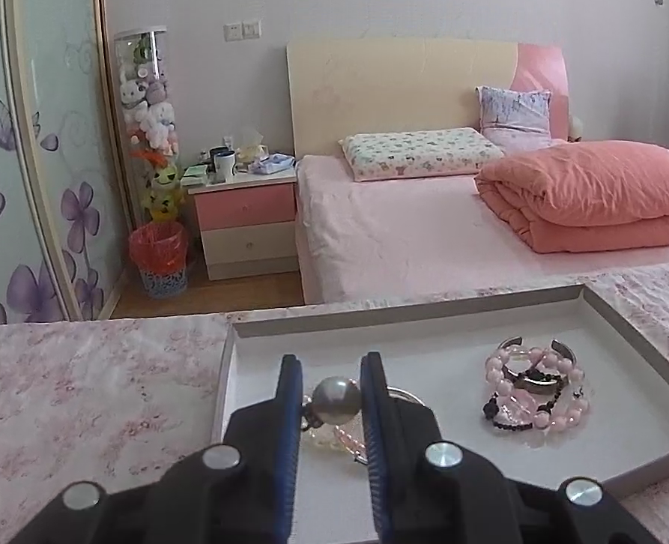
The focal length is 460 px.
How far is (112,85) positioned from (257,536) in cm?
235.3

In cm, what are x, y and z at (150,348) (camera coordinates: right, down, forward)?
(-16.9, 7.1, 39.6)

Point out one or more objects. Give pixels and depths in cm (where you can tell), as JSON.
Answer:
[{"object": "pearl earring", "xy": [338, 396], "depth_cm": 11.8}, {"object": "pink bead bracelets", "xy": [538, 394]}, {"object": "grey tray", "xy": [664, 454]}]

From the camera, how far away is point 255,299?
1.918 meters

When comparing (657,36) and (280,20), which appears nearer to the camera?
(280,20)

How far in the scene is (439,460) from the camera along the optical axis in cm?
7.2

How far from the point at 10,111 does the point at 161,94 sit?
0.810 m

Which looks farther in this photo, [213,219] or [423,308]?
[213,219]

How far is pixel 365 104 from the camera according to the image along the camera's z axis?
2.087 m

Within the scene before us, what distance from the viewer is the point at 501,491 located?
63 mm

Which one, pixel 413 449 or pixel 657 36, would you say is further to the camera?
pixel 657 36

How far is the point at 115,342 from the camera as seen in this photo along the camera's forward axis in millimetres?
407

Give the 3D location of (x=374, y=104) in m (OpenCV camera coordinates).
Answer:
(0.190, -0.798, 2.093)

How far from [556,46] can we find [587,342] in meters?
2.401

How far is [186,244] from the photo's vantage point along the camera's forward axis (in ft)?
6.440

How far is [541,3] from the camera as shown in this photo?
200.8 cm

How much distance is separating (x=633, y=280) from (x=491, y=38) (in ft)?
6.844

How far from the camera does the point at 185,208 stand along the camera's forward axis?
205.7 centimetres
